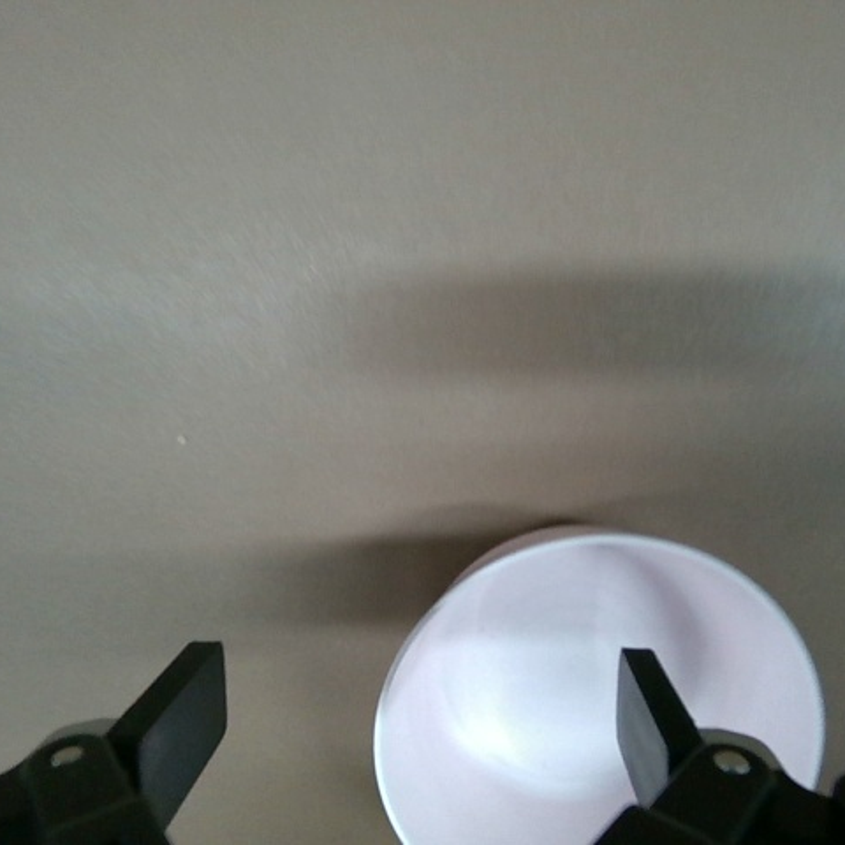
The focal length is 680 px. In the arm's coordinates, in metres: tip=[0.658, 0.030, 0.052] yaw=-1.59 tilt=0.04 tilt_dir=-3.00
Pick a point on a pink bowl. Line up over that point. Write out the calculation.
Pink bowl: at (564, 687)
Where the gripper would land: (428, 632)
Offset right in the image ≈ 0.042 m
Offset up in the image ≈ -0.027 m
Image right, in the arm's axes = (cos(yaw), sin(yaw)) = (cos(-1.59), sin(-1.59)) = (-0.019, -1.000)
Image up, in the arm's axes = (-sin(yaw), cos(yaw)) = (1.000, -0.019)
Move = offset right × image right + offset up × image up = 0.042 × (-0.019, -1.000) + (-0.027) × (1.000, -0.019) = (-0.028, -0.041) m
New position = tip + move = (0.658, 0.030) + (-0.028, -0.041) = (0.630, -0.011) m
Length of the move = √((-0.028)² + (-0.041)²) = 0.050 m
Lined up before the move (within 0.02 m)? 0.050 ≥ 0.02, so no
